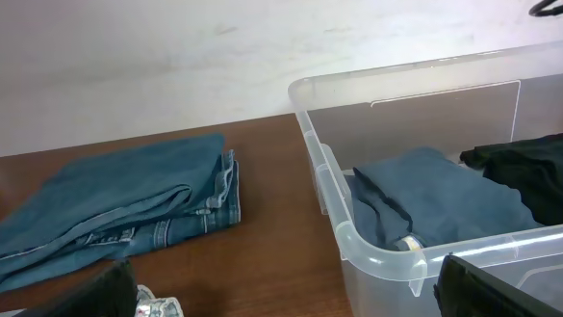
camera-to-container at (366, 250) distance ... 149 mm.
the container at (366, 250) to pixel (472, 313) dist ... 72 mm.
pixel (372, 109) camera distance ... 385 mm.
